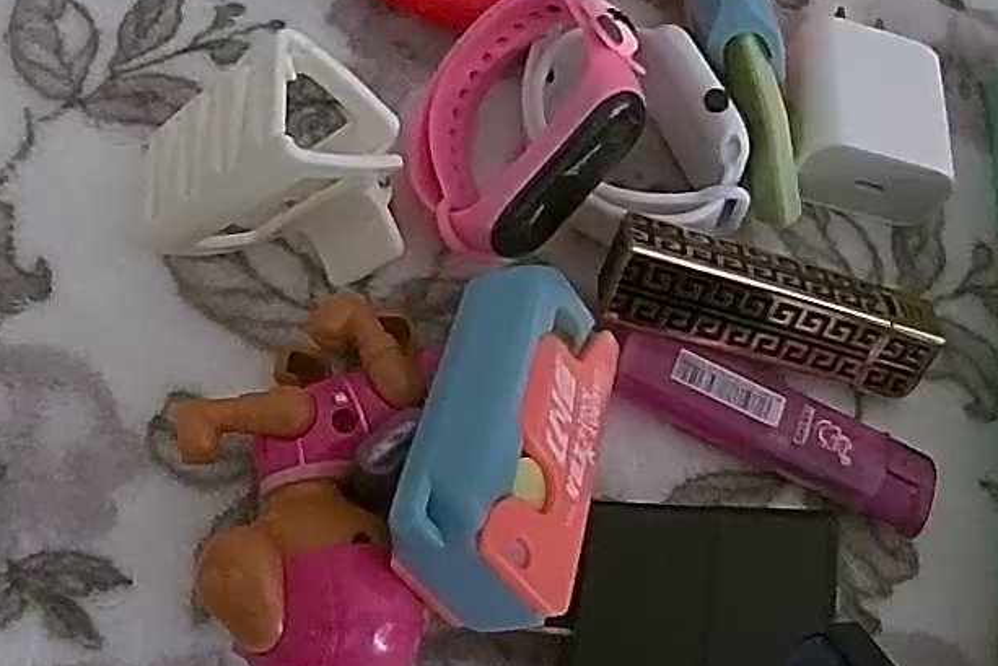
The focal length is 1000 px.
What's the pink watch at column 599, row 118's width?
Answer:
Roughly 6.1 cm.
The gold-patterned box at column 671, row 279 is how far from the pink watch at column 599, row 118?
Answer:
approx 3.7 cm
